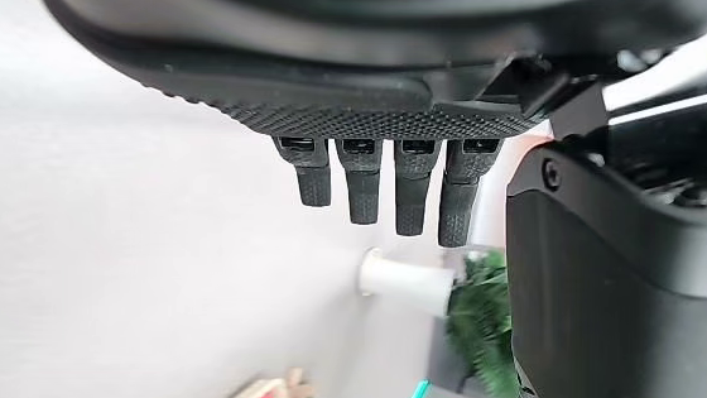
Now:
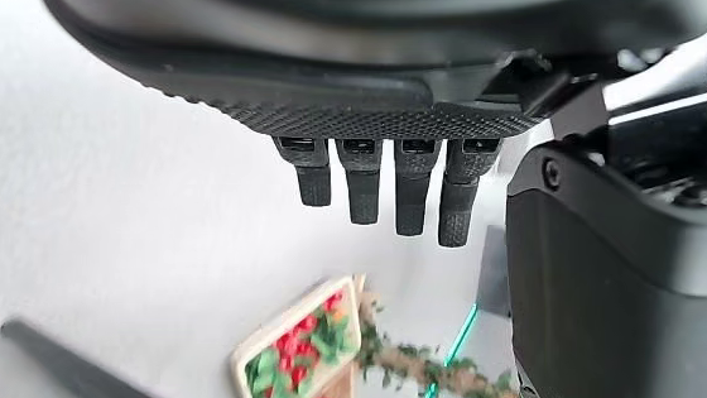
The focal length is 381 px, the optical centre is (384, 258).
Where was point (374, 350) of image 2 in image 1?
out of view
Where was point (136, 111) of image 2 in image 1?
[55, 252]
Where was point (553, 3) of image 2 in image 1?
on the gripper
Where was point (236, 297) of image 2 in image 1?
out of view
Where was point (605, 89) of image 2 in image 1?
on the gripper
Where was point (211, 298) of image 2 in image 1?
out of view
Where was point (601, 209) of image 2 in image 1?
on the gripper
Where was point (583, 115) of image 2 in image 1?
on the gripper
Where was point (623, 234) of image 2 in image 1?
on the gripper
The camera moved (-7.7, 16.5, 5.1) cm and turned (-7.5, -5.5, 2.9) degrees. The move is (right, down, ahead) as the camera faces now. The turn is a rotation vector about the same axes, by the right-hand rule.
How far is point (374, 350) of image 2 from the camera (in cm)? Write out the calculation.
In image 1: out of view, so can't triangulate
Depth by eye ≈ 130.4 cm
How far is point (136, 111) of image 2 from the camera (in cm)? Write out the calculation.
In image 1: (55, 252)
Lens distortion: small
Without the rotation = (55, 252) rotated by (7.5, 5.5, -2.9) degrees = (111, 219)
Shift in y = 219 − 111 = 108 px
Pixels from centre = 219 − 258 = -39 px
Depth = (focal length × move down − pixels from centre × move ahead) ÷ shift = (381 × 16.5 − (-39) × 5.1) ÷ 108 = (6286.5 − (-198.9)) ÷ 108 = 6485.4 ÷ 108 = 60.0 cm
